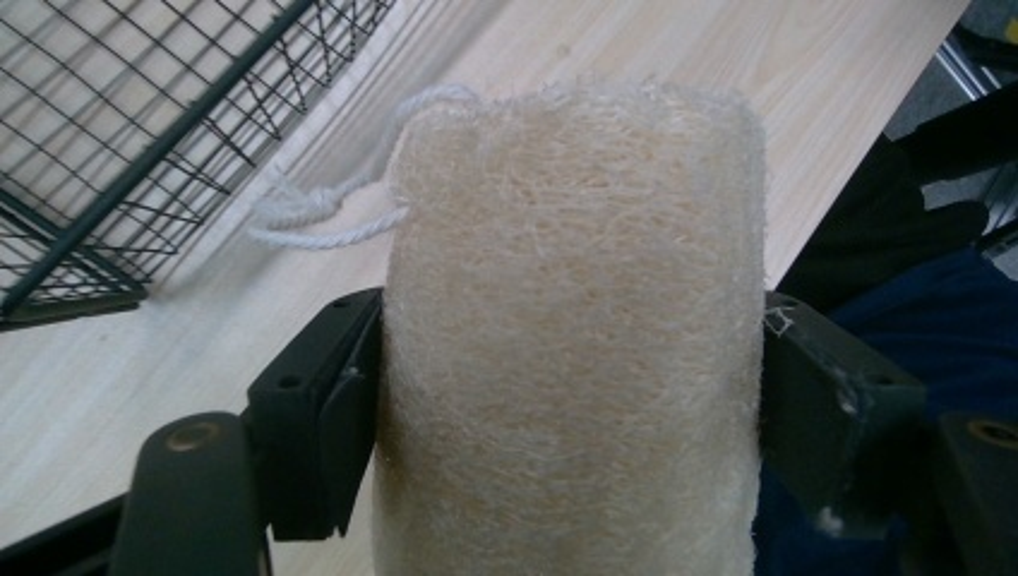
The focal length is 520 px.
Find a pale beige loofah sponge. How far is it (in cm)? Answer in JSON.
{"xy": [572, 349], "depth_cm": 7.0}
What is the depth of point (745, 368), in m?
0.08
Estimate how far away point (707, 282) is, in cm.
7.0
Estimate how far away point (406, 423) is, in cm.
7.9
